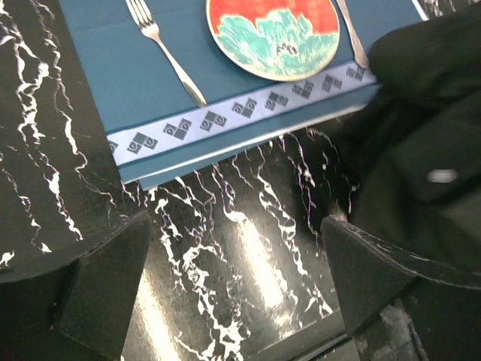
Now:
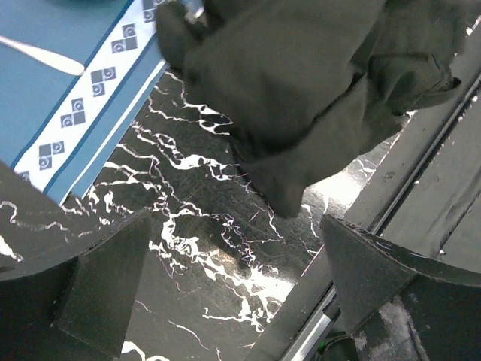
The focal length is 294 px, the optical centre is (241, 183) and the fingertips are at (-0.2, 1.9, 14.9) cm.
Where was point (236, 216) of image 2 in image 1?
[245, 275]
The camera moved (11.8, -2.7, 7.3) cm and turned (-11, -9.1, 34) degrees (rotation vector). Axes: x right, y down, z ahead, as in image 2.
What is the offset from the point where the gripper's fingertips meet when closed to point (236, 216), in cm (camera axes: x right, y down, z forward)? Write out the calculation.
Same point in image 1: (245, 275)
Lens distortion: small
Corrected for the turn = (245, 275) rotated by (11, 9.1, -34) degrees = (323, 189)
Parallax in x = 323 - 236 = 87 px
Pixels from centre = 323 - 241 = 82 px
Depth = (focal length * move right - pixels from centre * move ahead) / parallax = (294 * 11.8 - 82 * 7.3) / 87 = (3469.2 - 598.6) / 87 = 2870.6 / 87 = 33.0 cm
Right of the camera = (x - centre x) * depth / focal length = (236 - 241) * 33.0 / 294 = -0.6 cm
Down from the camera = (y - centre y) * depth / focal length = (216 - 183) * 33.0 / 294 = 3.7 cm
From the fingertips = (right, down, depth) - fingertips = (-0.6, 3.7, 33.0) - (-0.2, 1.9, 14.9) = (-0.4, 1.8, 18.1) cm
Would the fingertips close on that exact spot? no
